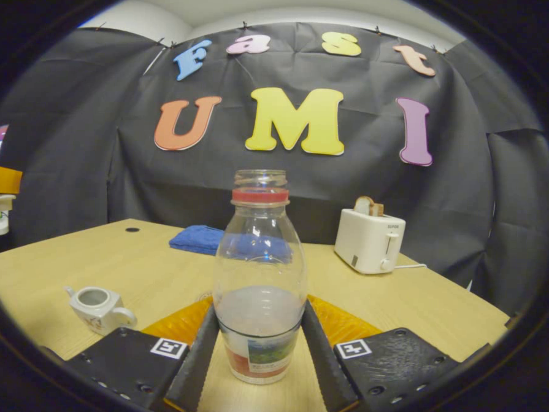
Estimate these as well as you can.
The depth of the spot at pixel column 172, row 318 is 9 cm.
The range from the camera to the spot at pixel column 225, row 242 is 11 cm.
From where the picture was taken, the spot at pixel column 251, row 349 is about 9 cm away.
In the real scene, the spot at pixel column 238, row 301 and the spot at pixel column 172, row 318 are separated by 5 cm, point to point.
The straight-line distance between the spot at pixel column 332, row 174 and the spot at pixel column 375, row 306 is 50 cm.
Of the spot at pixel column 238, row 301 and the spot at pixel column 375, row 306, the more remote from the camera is the spot at pixel column 375, row 306.
